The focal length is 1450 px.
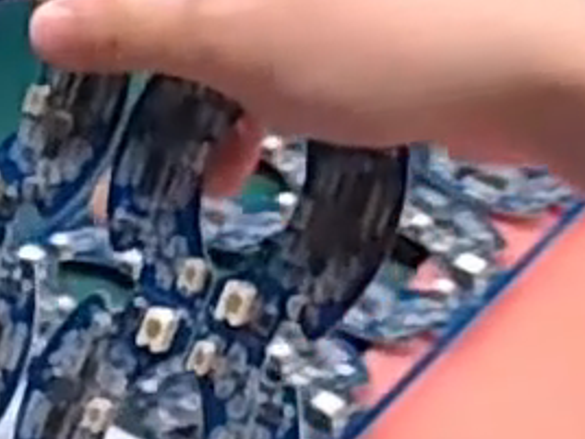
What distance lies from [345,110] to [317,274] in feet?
0.152

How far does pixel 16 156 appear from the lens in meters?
0.347

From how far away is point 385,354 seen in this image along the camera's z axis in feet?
1.500

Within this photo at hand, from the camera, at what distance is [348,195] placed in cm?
32.5

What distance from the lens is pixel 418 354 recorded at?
0.454 metres

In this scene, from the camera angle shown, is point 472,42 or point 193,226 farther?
point 193,226

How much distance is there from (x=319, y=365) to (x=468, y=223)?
0.245ft

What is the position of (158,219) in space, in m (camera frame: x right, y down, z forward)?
(-0.031, 0.000, 0.337)

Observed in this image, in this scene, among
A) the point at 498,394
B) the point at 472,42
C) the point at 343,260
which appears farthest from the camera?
the point at 498,394

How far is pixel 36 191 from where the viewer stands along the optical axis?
0.345 m

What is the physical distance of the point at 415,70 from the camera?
11.33 inches

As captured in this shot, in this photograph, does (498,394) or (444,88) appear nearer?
(444,88)

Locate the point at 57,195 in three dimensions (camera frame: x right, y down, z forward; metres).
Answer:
(-0.056, -0.006, 0.344)

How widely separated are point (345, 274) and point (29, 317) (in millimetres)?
79

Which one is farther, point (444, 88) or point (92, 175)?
point (92, 175)

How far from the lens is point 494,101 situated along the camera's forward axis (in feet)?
0.935

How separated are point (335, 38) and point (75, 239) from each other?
8.9 cm

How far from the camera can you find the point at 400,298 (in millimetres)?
465

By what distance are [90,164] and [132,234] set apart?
2.0 cm

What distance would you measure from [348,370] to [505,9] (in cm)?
18.1

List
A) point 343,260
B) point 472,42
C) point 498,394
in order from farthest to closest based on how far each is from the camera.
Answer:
point 498,394 → point 343,260 → point 472,42

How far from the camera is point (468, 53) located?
28.4 cm

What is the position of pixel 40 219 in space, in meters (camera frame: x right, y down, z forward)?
(-0.060, 0.000, 0.345)
